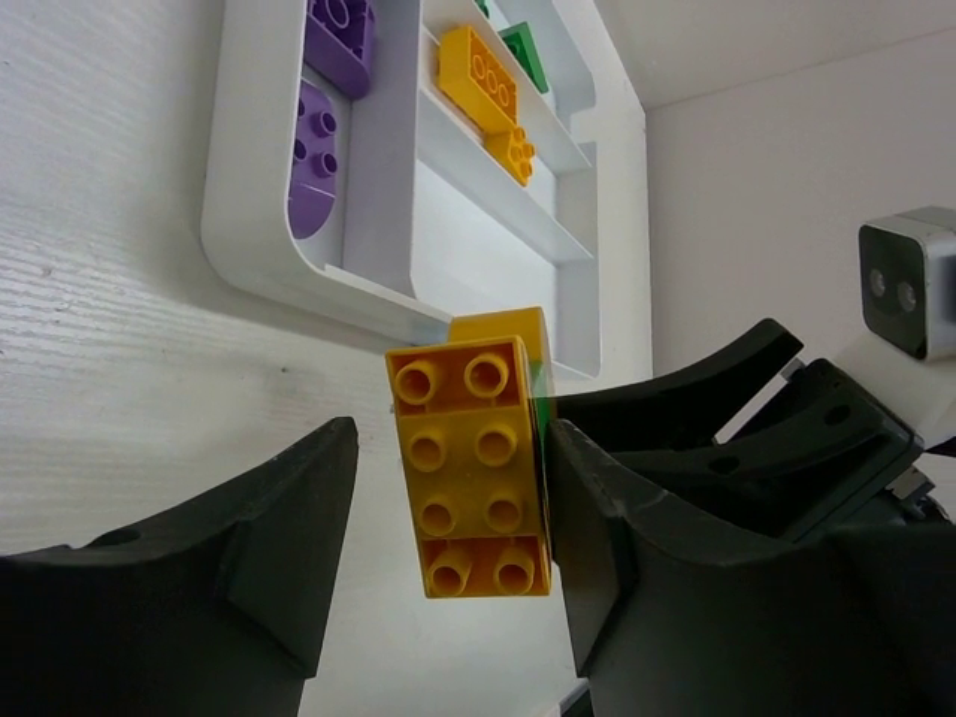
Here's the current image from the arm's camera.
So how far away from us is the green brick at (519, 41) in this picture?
That's 36.8 centimeters.

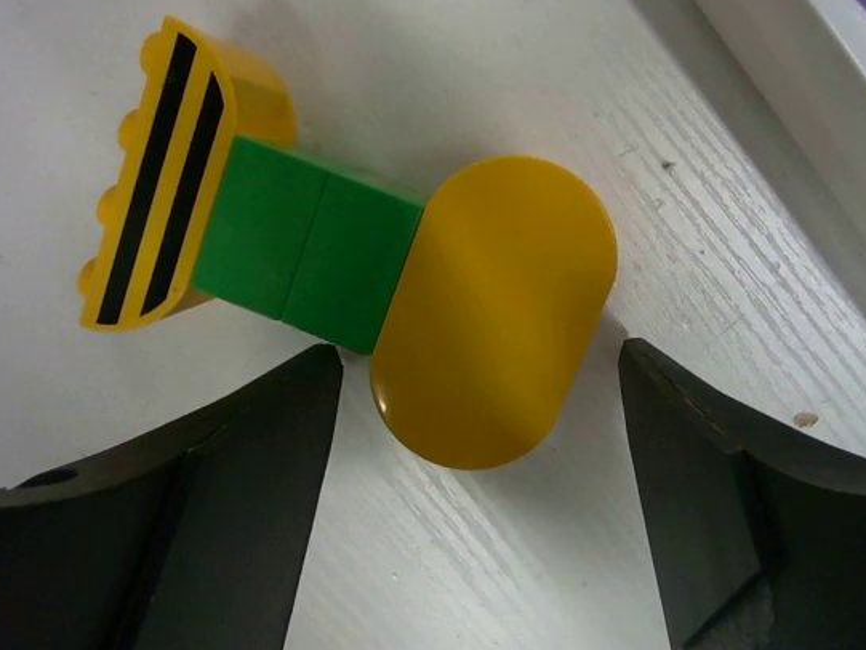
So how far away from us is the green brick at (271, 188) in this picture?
That's 11.9 centimeters.

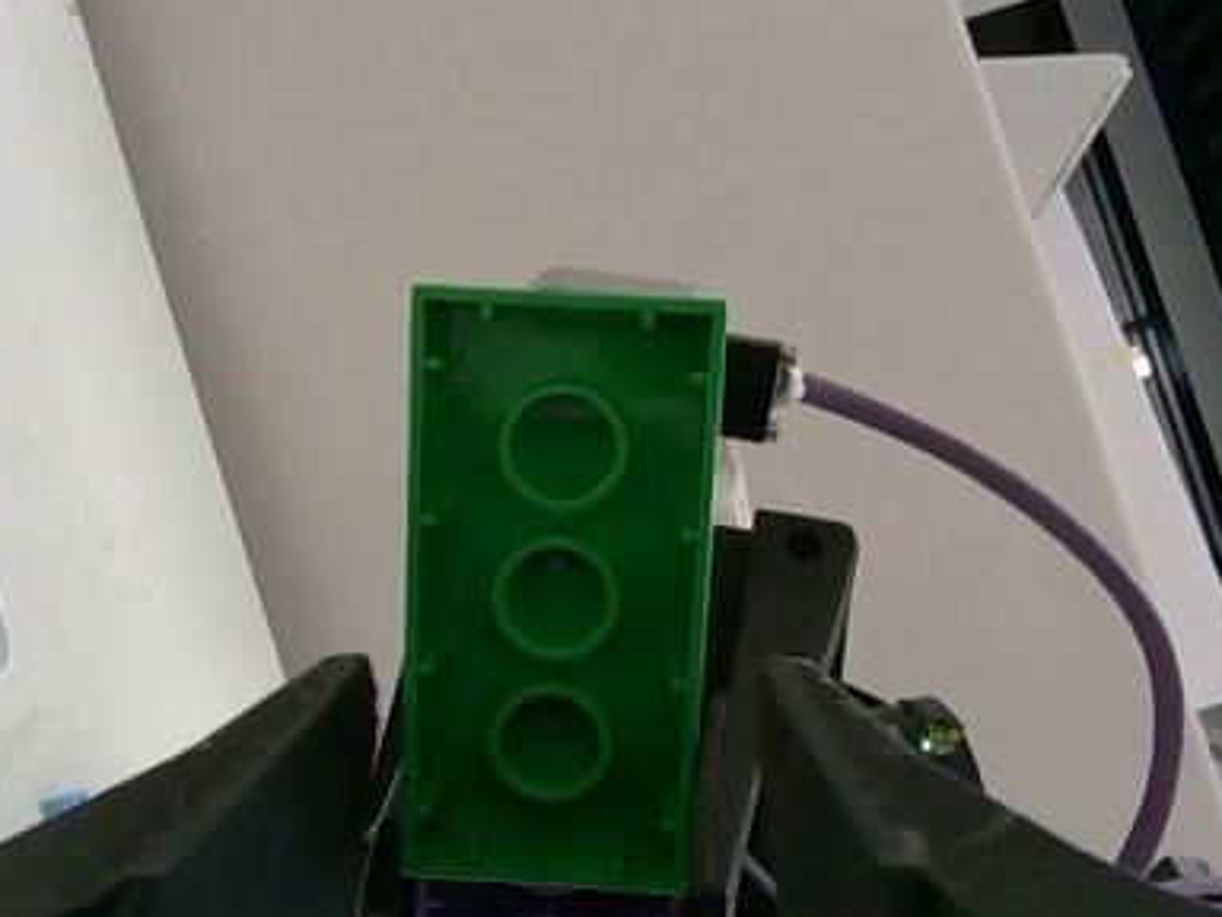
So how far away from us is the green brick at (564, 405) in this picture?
That's 12.8 centimeters.

